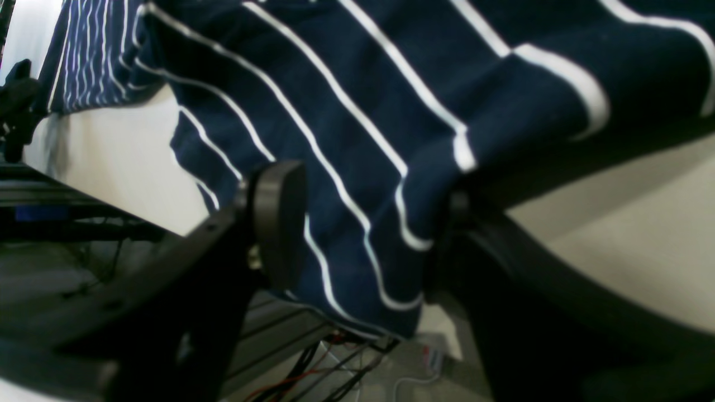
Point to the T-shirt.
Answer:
[358, 139]

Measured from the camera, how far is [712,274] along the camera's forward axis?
0.07m
